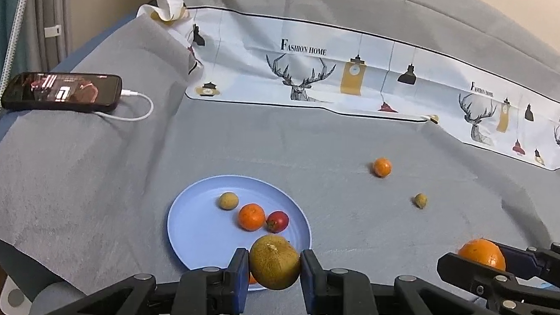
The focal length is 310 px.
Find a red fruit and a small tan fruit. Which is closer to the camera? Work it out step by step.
Red fruit: pixel (277, 221), depth ≈ 44.1 cm
Small tan fruit: pixel (274, 259), depth ≈ 13.4 cm
Comparison: 13.4 < 44.1
Closer to the camera: small tan fruit
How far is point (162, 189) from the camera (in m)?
0.448
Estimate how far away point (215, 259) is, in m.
0.393
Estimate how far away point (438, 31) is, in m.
0.748
